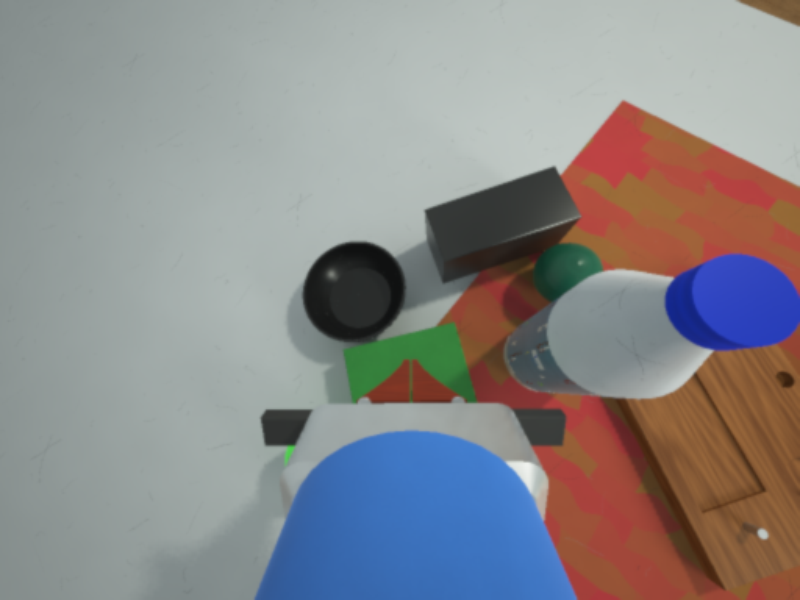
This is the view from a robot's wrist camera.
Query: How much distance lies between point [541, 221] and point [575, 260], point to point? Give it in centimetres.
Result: 4.3
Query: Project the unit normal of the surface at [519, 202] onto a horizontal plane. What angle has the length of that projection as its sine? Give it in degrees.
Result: 0
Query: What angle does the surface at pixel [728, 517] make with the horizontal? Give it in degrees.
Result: 0
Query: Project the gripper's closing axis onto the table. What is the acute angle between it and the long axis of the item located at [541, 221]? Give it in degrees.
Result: 17
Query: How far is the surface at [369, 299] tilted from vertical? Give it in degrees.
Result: 90
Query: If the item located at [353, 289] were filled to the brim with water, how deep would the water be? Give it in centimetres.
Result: 2.8
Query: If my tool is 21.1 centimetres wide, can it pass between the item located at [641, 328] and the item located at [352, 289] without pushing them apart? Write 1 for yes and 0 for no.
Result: 0
